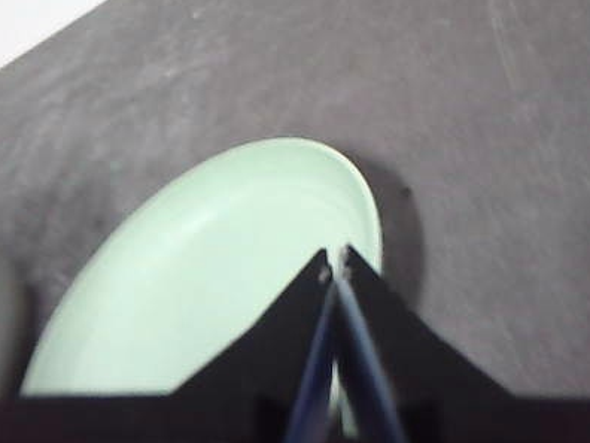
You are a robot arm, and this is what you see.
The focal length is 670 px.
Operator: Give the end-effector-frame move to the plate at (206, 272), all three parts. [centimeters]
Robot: left: 6.7cm / down: 12.1cm / forward: 18.5cm
